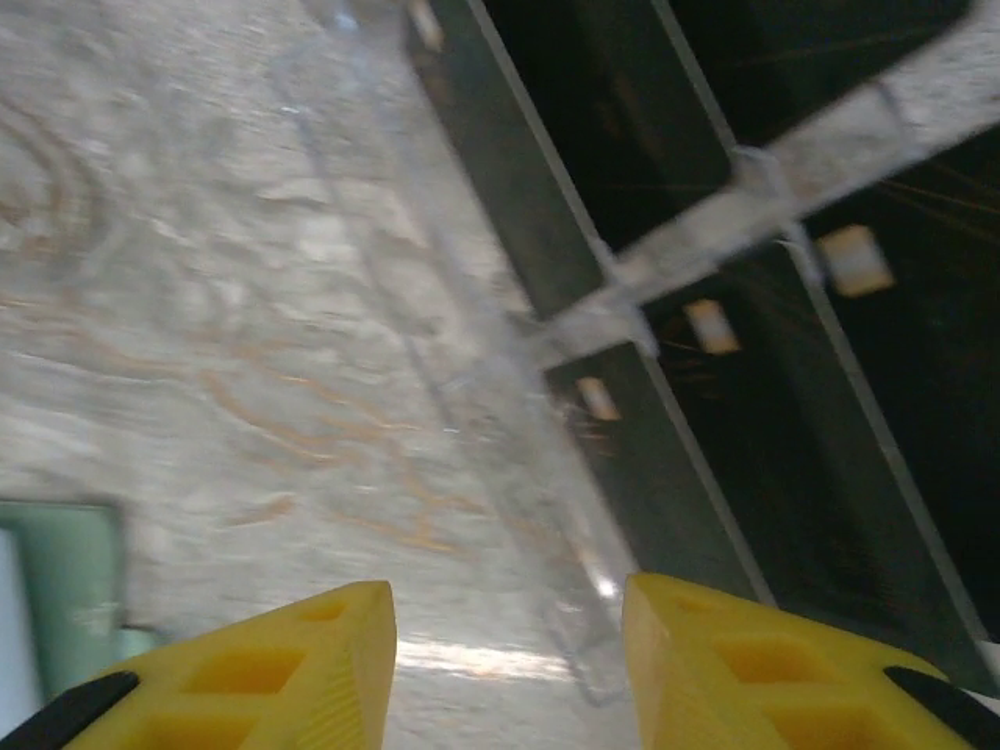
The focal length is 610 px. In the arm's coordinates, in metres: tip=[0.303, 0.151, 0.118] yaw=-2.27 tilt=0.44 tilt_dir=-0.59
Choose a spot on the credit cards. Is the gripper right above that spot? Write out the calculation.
Credit cards: at (657, 125)
Spot straight below the gripper: (522, 486)
Gap right in the picture: about 0.028 m
Gap up in the picture: about 0.082 m
Picture right, in the arm's axes = (cos(yaw), sin(yaw)) = (cos(-2.27), sin(-2.27)) = (-0.644, -0.765)
Picture up, in the arm's axes = (-sin(yaw), cos(yaw)) = (0.765, -0.644)
Move = gap right * picture right + gap up * picture up = 0.028 * (-0.644, -0.765) + 0.082 * (0.765, -0.644) = (0.045, -0.074) m
Target = tip + move = (0.303, 0.151) + (0.045, -0.074) = (0.348, 0.077) m
Length of the move = sqrt(0.045^2 + (-0.074)^2) = 0.087 m
Lined up (within 0.02 m)? 0.087 >= 0.02, so no
